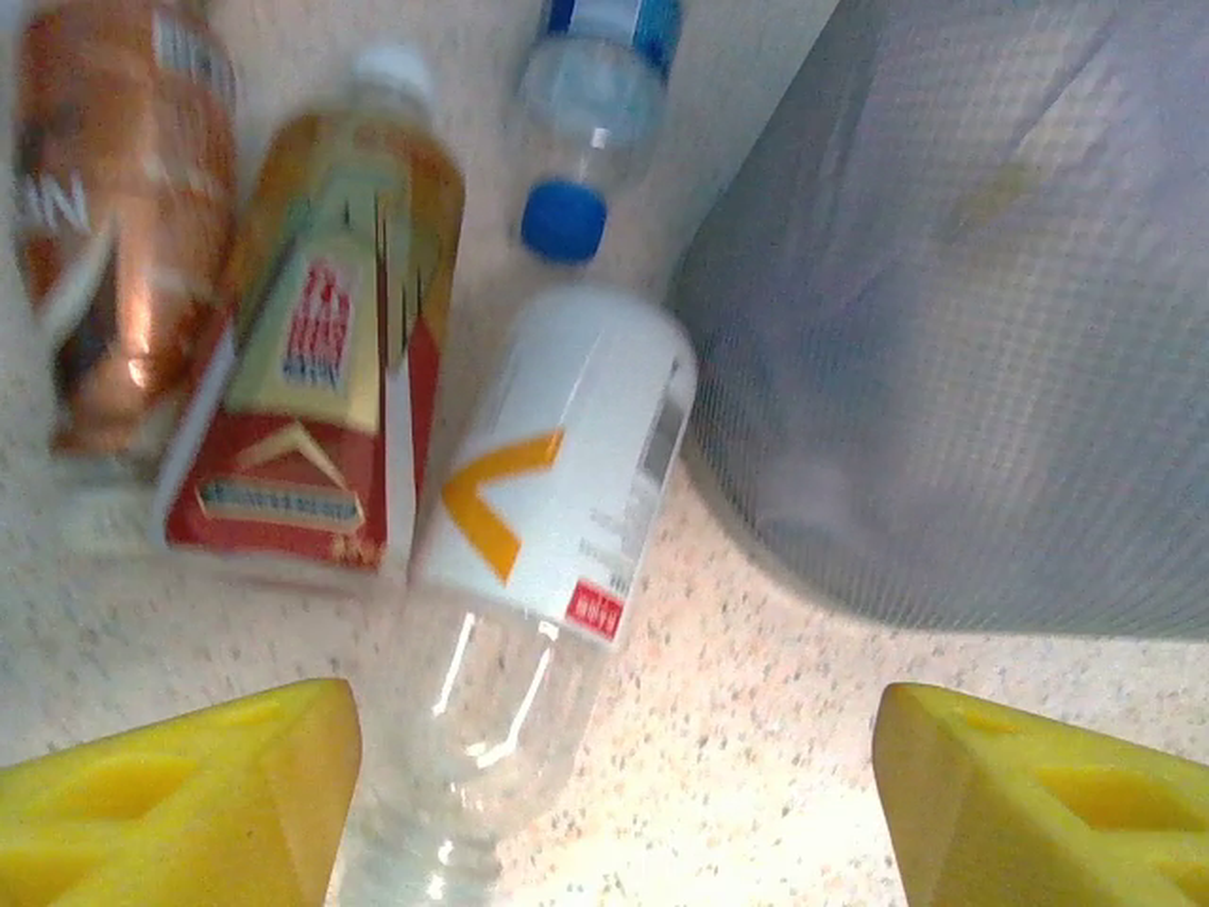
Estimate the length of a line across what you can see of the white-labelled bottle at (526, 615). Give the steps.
True size ≈ 6.1 cm
Edge pixels: (412, 571), (613, 650)
Size in pixels = √((613 - 412)² + (650 - 571)²) = 216 px
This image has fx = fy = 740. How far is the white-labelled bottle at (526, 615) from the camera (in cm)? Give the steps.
Distance from the camera = focal length · true size / size in pixels = 740 · 6.1 / 216 = 20.9 cm
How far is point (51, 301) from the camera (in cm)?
19.9
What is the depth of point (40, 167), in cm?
19.8
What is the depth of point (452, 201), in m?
0.241
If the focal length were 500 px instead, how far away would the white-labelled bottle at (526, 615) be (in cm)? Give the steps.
Distance from the camera = focal length · true size / size in pixels = 500 · 6.1 / 216 = 14.1 cm
